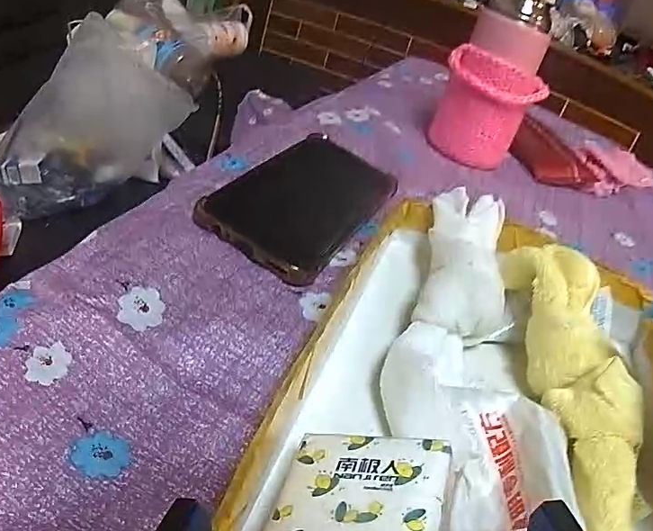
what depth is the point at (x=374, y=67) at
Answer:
That's 130.5 centimetres.
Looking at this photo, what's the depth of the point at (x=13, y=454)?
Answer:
Close to 16.6 centimetres.
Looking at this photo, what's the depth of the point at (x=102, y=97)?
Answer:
Estimated at 80.4 centimetres.
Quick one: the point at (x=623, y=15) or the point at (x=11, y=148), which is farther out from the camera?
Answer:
The point at (x=623, y=15), it's more distant.
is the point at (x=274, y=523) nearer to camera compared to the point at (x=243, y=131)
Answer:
Yes
